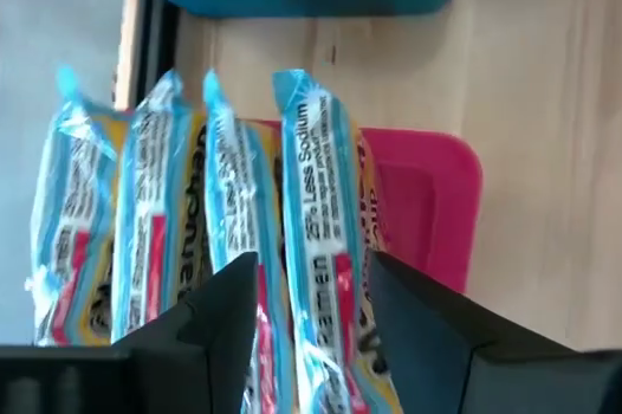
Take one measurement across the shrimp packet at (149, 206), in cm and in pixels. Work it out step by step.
Actual size ≈ 2.9 cm
Opposite edges: (118, 205), (202, 209)
Apparent size = √((202 − 118)² + (209 − 205)²) = 84 px
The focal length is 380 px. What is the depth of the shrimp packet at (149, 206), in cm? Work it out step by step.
Depth = focal length × actual size ÷ apparent size = 380 × 2.9 ÷ 84 = 13.1 cm
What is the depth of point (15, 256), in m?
1.40
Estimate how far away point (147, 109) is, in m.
0.13
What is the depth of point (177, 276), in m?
0.13
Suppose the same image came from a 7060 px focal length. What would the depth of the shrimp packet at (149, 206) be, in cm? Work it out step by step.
Depth = focal length × actual size ÷ apparent size = 7060 × 2.9 ÷ 84 = 243.7 cm
